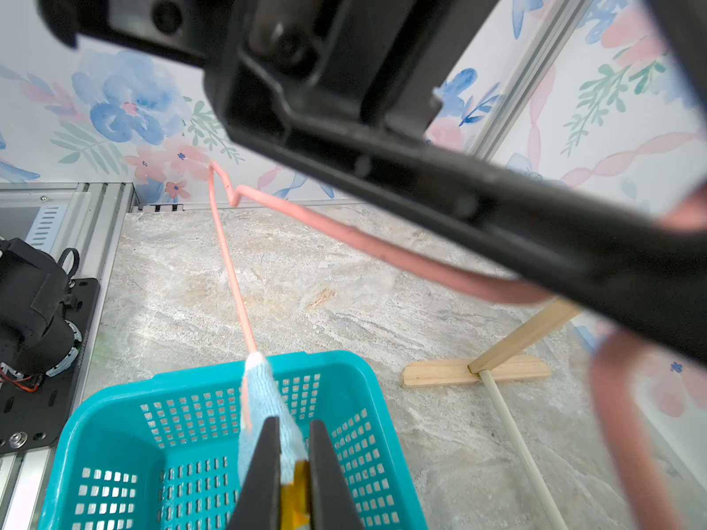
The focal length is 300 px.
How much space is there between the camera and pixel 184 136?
18.63 inches

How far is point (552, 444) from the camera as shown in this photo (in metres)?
0.419

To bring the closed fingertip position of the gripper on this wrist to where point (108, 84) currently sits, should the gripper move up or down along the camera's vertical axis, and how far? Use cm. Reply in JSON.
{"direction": "up", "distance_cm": 29.7}

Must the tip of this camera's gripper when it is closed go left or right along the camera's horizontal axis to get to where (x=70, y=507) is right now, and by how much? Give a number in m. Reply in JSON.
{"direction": "left", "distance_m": 0.184}

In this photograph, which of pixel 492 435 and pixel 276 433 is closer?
pixel 276 433

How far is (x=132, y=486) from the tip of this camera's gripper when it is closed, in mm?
282

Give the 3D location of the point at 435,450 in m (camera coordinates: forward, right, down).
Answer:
(0.372, 0.094, 0.206)

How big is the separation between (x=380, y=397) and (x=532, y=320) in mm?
186

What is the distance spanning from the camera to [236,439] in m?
0.311

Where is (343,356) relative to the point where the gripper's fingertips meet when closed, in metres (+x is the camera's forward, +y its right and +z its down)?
(0.203, 0.002, 0.034)

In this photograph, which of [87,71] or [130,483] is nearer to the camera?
[130,483]

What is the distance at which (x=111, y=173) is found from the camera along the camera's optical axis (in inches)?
18.62

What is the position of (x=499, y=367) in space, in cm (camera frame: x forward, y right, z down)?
(45.1, 19.8, 13.4)

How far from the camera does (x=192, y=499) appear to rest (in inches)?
10.70

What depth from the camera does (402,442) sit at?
365 mm

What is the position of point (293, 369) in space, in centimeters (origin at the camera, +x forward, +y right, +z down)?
(27.7, -5.9, 9.3)

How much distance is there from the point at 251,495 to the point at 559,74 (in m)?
0.725

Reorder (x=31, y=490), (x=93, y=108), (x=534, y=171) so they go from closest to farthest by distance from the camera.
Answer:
1. (x=31, y=490)
2. (x=93, y=108)
3. (x=534, y=171)

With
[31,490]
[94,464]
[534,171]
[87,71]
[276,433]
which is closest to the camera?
[276,433]

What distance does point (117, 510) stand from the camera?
0.734 feet

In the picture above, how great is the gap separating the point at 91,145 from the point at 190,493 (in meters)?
0.507

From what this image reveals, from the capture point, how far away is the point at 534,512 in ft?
1.199

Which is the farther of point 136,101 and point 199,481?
point 136,101

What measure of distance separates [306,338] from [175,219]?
30.3 centimetres

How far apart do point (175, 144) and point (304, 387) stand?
44.4 centimetres

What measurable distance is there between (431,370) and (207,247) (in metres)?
0.379

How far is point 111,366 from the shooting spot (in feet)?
1.041
